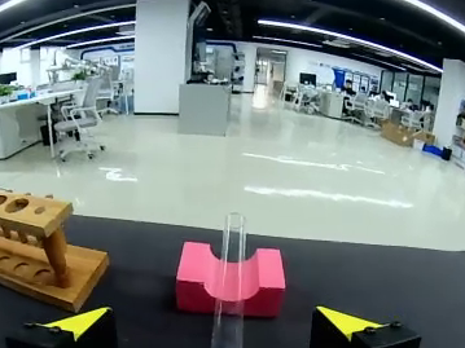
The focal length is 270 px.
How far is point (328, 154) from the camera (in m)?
3.404
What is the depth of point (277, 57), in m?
5.307
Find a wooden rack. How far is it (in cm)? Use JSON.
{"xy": [12, 241], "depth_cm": 23.1}
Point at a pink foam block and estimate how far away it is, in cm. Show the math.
Position in the image: (200, 289)
Endpoints: (176, 276), (283, 283)
Apparent size = √((283 − 176)² + (283 − 276)²) = 107 px
True size ≈ 7.7 cm
Depth = focal length × true size ÷ apparent size = 270 × 7.7 ÷ 107 = 19.4 cm
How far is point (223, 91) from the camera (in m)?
3.402
